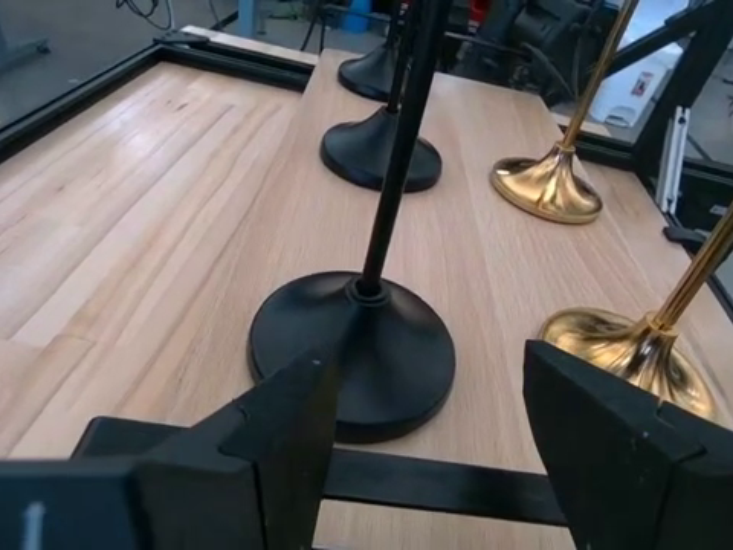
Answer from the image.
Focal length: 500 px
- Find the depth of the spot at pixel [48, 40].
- 295.9 centimetres.
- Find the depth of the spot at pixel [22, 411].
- 29.0 centimetres.
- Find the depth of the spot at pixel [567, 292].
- 21.8 centimetres.
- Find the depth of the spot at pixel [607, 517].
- 7.2 centimetres.
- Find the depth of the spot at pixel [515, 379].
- 17.4 centimetres.
